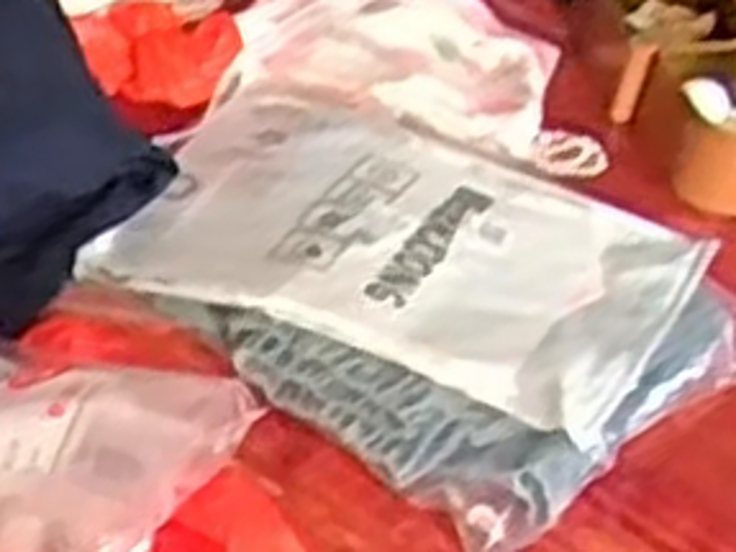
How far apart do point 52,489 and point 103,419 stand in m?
0.08

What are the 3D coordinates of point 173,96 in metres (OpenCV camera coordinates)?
(-0.122, -0.112, 1.170)

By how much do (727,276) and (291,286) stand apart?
0.924 ft

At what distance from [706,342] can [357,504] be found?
0.24 m

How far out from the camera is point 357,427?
968 millimetres

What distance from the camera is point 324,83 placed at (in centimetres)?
121.1

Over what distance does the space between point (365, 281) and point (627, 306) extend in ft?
0.53

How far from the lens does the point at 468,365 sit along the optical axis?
3.231ft

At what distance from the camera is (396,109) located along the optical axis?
119.7 centimetres

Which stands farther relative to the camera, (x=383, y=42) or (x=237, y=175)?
(x=383, y=42)

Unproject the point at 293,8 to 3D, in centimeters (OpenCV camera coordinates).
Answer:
(-4.9, -17.4, 123.0)

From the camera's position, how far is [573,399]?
3.186ft

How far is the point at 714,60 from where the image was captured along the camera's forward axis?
123.1 cm

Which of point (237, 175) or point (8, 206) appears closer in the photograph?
point (8, 206)

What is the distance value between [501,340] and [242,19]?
34.3 cm

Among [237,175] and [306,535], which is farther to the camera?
[237,175]

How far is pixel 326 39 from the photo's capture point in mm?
1226

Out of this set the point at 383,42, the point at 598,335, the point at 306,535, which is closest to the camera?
the point at 306,535

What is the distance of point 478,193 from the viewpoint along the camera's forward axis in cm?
110.2

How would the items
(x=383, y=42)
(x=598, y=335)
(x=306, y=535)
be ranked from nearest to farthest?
1. (x=306, y=535)
2. (x=598, y=335)
3. (x=383, y=42)

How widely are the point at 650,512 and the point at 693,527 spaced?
0.95 inches

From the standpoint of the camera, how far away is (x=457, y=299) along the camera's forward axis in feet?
3.36

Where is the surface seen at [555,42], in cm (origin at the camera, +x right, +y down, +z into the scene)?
(12.8, -16.1, 130.8)
